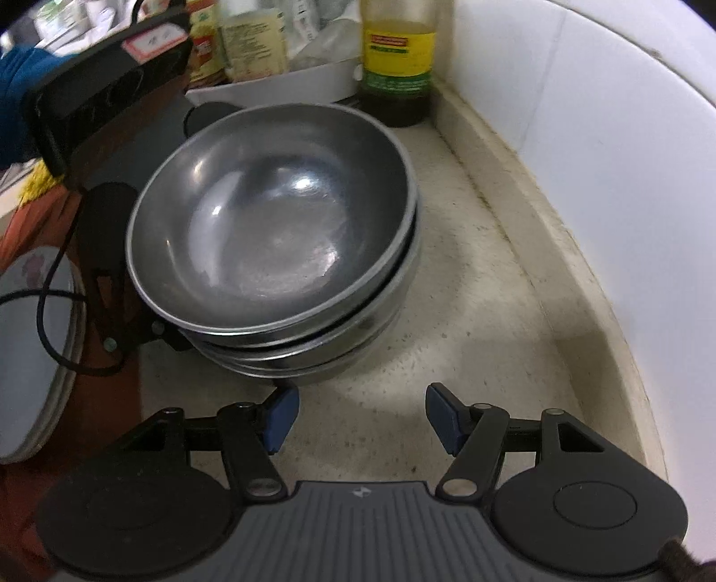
From the dark sauce bottle near (398, 63), how far is the spot at pixel (258, 423) (meters)? Answer: 0.289 m
From the spot at pixel (160, 347), how far is the spot at pixel (276, 486) (meters)? Answer: 0.152 m
From the spot at pixel (603, 281), how far is the spot at pixel (503, 401) (meters)? Answer: 0.088 m
From the spot at pixel (462, 92), how far is the spot at pixel (551, 182) (meters)? Answer: 0.142 m
How far away from the viewer does the dark sauce bottle near (398, 63) sit (meters)? Answer: 0.227 m
